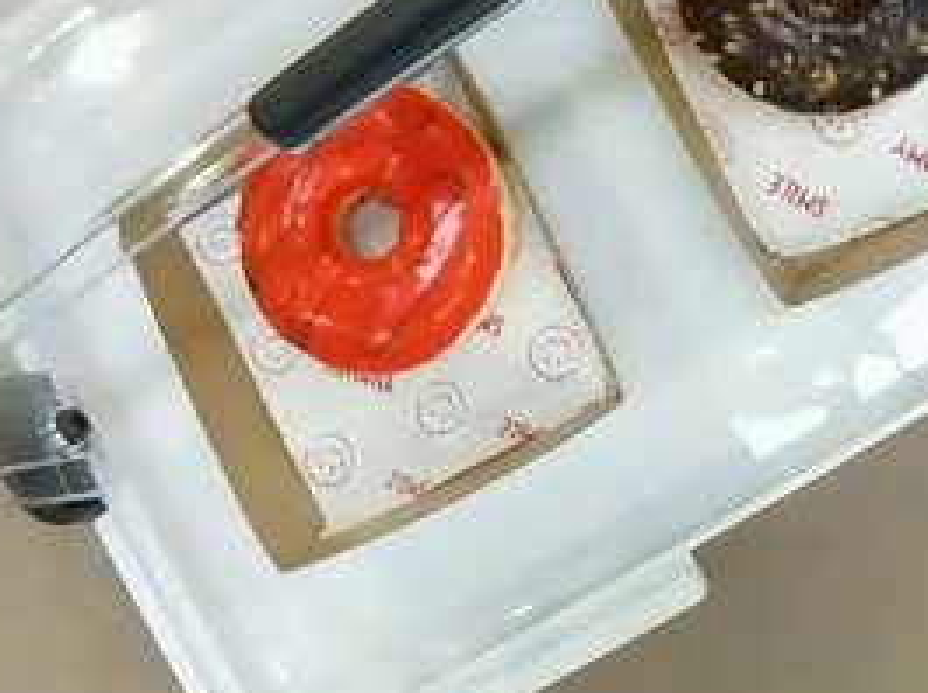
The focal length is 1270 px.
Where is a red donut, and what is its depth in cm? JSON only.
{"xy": [369, 313], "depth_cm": 39.9}
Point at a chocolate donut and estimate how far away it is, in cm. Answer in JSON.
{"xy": [807, 50], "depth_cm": 36.5}
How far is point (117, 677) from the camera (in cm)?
46.8
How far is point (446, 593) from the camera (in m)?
0.428
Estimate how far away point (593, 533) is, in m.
0.417
